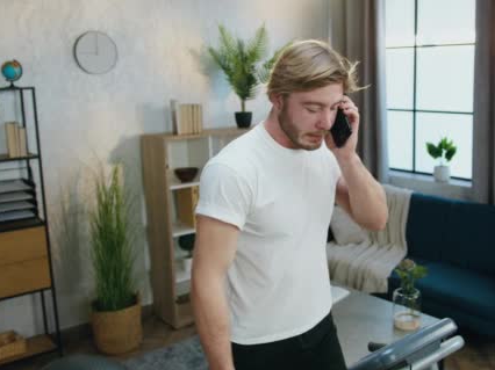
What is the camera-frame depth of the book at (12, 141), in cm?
337.5
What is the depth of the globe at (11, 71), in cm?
332.0
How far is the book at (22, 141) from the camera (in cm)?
339.6
